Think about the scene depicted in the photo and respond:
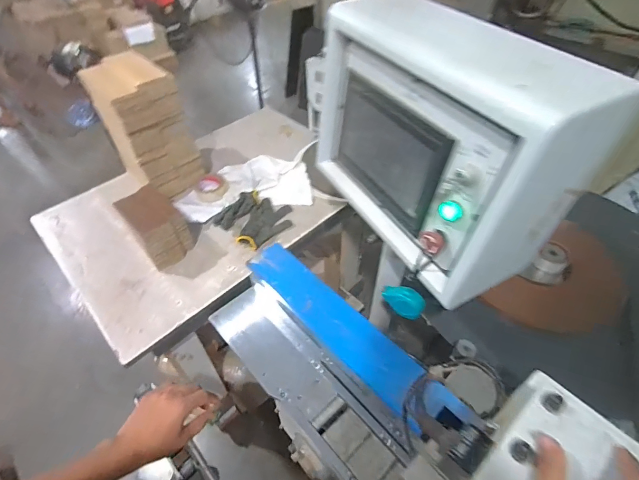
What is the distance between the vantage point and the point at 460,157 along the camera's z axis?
1.613ft

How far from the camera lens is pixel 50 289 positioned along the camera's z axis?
196.0 cm

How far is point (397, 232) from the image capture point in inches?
26.24

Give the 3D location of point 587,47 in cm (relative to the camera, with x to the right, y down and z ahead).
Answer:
(128.1, -92.0, 172.1)

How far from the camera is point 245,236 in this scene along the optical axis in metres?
1.042

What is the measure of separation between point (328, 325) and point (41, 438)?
168.9cm

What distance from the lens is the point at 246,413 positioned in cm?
153.2

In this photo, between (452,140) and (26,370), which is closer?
(452,140)

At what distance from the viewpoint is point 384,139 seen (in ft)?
2.067

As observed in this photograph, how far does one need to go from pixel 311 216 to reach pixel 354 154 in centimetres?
44.0

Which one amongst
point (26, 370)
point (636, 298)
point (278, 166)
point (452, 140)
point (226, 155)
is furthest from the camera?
point (26, 370)

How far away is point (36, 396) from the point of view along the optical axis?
174.6cm

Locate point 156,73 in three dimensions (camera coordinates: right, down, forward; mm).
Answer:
(-447, -457, 965)

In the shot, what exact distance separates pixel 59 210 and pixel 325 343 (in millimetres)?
1031

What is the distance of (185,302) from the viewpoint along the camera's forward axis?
95.7cm

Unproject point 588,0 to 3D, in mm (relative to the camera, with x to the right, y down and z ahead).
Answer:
(1249, -1110, 1671)

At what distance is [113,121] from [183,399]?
818 mm

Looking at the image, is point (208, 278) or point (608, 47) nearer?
point (208, 278)

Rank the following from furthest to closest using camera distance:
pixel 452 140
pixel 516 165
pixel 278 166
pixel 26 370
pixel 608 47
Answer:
pixel 26 370, pixel 608 47, pixel 278 166, pixel 452 140, pixel 516 165

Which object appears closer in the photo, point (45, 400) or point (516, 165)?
point (516, 165)

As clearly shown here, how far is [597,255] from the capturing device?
0.848 meters

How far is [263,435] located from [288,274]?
984 millimetres

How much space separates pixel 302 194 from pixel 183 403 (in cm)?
77.9
